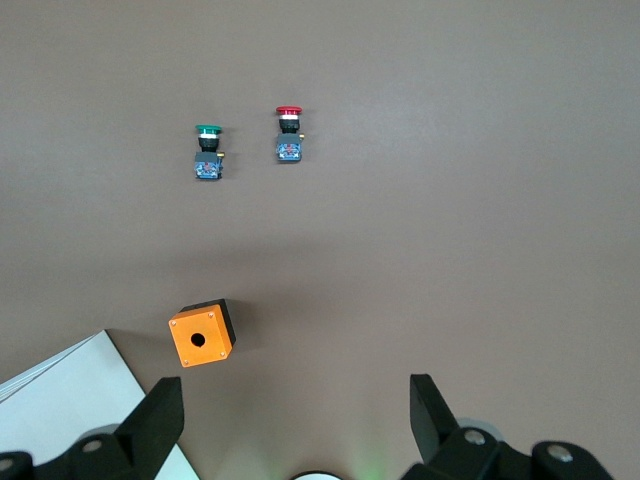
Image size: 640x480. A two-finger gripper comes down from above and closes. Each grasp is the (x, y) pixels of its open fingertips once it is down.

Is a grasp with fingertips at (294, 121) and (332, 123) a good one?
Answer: No

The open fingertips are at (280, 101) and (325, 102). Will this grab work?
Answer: No

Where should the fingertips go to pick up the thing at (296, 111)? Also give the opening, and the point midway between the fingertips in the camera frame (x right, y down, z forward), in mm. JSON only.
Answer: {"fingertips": [[272, 134], [310, 134]], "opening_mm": 57, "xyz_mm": [-47, -161, 582]}

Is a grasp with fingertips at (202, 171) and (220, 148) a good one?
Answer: No

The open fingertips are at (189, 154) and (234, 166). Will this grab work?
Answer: Yes

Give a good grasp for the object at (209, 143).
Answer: [[193, 151], [231, 154]]

